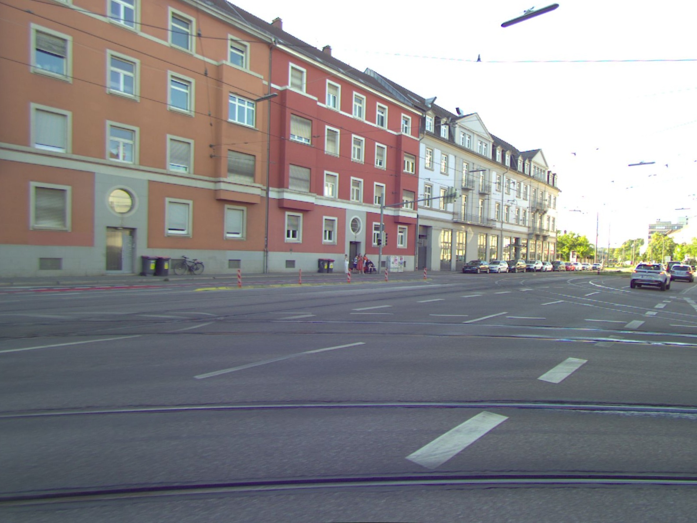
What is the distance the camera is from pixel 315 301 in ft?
41.3

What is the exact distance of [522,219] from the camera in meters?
64.2

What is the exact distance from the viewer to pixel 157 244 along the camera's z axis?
24.4m

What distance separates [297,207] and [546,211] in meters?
55.0

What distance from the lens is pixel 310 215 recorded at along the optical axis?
3252 cm

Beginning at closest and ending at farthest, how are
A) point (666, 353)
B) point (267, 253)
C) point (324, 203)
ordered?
point (666, 353), point (267, 253), point (324, 203)

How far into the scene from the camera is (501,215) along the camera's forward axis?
5815 centimetres

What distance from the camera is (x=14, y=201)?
1989 cm

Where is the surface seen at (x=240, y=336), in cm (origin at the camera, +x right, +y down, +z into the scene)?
(-177, 119, 719)

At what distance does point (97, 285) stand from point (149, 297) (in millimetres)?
5938

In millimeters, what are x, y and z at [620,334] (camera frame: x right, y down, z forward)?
(5405, 1398, 8187)

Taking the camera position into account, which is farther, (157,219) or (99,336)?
(157,219)

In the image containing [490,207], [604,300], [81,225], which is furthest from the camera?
[490,207]

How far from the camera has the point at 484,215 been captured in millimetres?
54186

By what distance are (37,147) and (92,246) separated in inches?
188

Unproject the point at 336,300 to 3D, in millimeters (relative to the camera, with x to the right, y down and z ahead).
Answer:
(-317, 1115, 12730)

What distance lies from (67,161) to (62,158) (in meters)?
0.20

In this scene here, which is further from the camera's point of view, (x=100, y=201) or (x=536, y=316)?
(x=100, y=201)

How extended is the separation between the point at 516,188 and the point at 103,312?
2429 inches

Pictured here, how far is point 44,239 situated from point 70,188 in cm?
259

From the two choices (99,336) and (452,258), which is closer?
(99,336)

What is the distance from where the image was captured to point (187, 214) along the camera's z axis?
25640 mm

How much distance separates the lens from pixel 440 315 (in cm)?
1022
